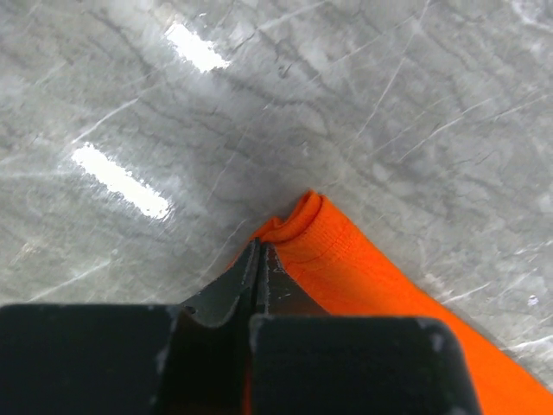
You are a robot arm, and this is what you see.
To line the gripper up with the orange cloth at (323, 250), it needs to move 1.1 in to the right.
